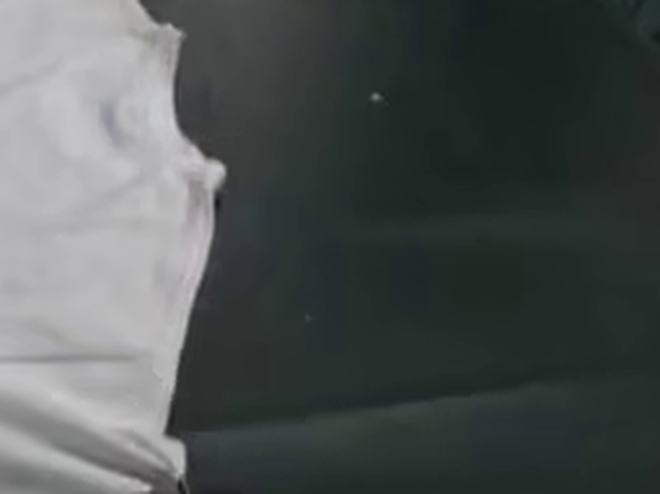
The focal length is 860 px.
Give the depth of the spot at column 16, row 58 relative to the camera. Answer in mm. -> 490
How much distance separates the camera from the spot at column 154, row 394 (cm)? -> 30.4
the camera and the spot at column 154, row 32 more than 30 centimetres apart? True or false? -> true
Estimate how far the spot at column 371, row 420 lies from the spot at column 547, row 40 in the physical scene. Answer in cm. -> 42.3
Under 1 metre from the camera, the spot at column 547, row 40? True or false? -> true
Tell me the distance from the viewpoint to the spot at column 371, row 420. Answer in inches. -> 13.2
